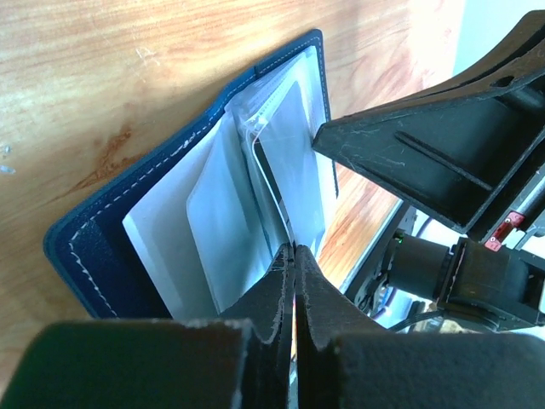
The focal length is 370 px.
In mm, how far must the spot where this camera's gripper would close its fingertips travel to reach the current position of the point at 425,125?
79

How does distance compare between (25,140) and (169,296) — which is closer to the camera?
(25,140)

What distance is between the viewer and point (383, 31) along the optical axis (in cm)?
25.4

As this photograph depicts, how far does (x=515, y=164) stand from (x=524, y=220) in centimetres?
2.6

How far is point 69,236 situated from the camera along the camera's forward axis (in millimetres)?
103

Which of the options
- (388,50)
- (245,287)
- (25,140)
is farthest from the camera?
(388,50)

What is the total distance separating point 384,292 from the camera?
404mm

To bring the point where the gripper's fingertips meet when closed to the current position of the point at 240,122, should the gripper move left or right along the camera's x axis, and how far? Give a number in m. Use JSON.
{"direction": "left", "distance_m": 0.021}

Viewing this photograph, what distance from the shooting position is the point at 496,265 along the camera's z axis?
1.076 feet

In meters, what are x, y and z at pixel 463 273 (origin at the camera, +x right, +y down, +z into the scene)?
(0.183, 0.067, 0.339)

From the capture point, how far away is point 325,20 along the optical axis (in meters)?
0.187

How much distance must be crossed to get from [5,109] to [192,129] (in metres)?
0.055

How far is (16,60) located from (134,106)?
0.102 ft

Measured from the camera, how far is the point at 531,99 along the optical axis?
0.140m

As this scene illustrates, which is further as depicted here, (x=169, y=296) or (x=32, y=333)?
(x=169, y=296)

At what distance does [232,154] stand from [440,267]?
0.298 meters

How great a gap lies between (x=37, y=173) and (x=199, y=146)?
0.171ft

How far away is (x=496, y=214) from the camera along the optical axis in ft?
0.502

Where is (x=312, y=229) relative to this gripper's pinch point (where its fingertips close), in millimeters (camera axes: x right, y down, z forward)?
(13, -5, 52)

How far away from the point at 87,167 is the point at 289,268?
0.064m

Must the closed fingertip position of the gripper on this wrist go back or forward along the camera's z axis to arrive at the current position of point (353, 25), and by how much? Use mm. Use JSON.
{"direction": "forward", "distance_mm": 66}

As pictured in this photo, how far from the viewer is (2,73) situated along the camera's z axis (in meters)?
0.084

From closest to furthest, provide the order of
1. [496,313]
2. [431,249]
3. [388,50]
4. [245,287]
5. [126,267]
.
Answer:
[126,267] → [245,287] → [388,50] → [496,313] → [431,249]

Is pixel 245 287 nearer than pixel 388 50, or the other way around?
pixel 245 287

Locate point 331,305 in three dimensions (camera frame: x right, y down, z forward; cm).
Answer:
(1.4, 2.3, 8.4)

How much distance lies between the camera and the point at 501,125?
0.152 m

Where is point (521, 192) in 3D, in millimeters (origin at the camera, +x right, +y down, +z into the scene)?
(104, -5, 145)
